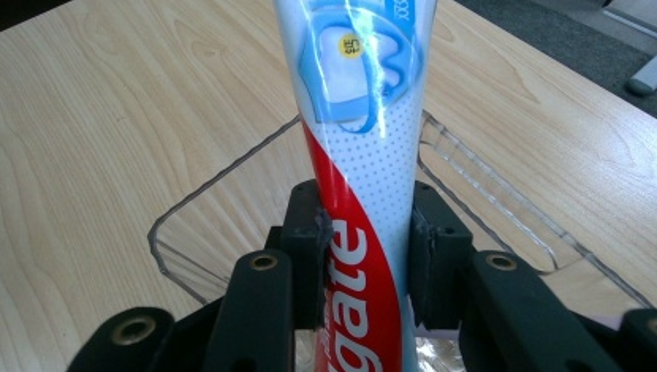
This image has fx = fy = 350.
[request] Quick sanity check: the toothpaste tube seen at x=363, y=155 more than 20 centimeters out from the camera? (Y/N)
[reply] N.
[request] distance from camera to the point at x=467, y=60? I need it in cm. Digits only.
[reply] 27.1
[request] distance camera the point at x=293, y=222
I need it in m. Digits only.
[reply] 0.079
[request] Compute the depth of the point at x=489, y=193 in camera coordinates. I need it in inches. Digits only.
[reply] 8.5
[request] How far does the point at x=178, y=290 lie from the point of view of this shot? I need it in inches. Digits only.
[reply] 7.9
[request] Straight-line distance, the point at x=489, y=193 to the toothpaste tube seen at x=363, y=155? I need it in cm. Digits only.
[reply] 16.9
